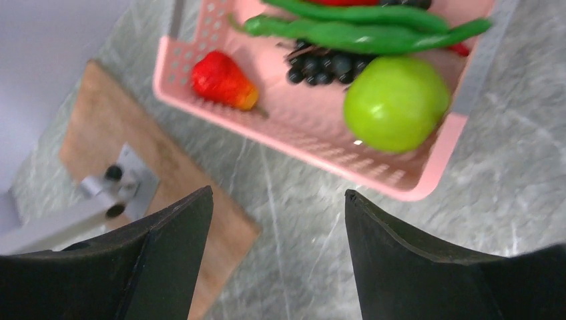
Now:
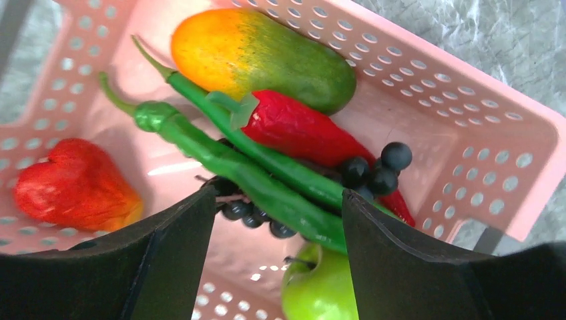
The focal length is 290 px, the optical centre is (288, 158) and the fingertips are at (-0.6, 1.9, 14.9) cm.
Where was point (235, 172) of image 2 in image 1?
[298, 26]
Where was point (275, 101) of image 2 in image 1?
out of view
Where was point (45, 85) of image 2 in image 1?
[201, 20]
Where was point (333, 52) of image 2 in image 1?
out of view
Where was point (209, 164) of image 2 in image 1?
[283, 30]
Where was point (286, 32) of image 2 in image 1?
out of view
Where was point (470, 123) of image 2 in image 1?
out of view
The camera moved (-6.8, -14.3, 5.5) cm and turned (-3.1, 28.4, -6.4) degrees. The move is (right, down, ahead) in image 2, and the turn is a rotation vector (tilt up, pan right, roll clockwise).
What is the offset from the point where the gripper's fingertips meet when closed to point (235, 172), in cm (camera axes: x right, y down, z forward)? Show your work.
Same point in image 1: (298, 26)
Lens distortion: small
Corrected for the turn = (298, 26) rotated by (3.1, -28.4, 6.4) degrees = (161, -15)
Parallax in y = -15 - 172 = -187 px
Pixels from centre = -15 - 158 = -173 px
Depth = (focal length · move down - pixels from centre · move ahead) / parallax = (290 · (-14.3) - (-173) · 5.5) / (-187) = (-4147 - (-951.5)) / (-187) = -3195.5 / (-187) = 17.1 cm
Right of the camera = (x - centre x) · depth / focal length = (235 - 288) · 17.1 / 290 = -3.1 cm
Down from the camera = (y - centre y) · depth / focal length = (172 - 158) · 17.1 / 290 = 0.8 cm
From the fingertips = (right, down, depth) - fingertips = (-3.1, 0.8, 17.1) - (-0.6, 1.9, 14.9) = (-2.5, -1.1, 2.2) cm
If I closed now, would that point be between the fingertips? no
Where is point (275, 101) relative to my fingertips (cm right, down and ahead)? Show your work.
Same point in image 1: out of view, so can't triangulate
Depth ≈ 15.7 cm
Right of the camera = (x - centre x) · depth / focal length = (275 - 288) · 15.7 / 290 = -0.7 cm
Down from the camera = (y - centre y) · depth / focal length = (101 - 158) · 15.7 / 290 = -3.1 cm
From the fingertips = (right, down, depth) - fingertips = (-0.7, -3.1, 15.7) - (-0.6, 1.9, 14.9) = (-0.1, -5.0, 0.8) cm
If I closed now, would that point be between the fingertips? no
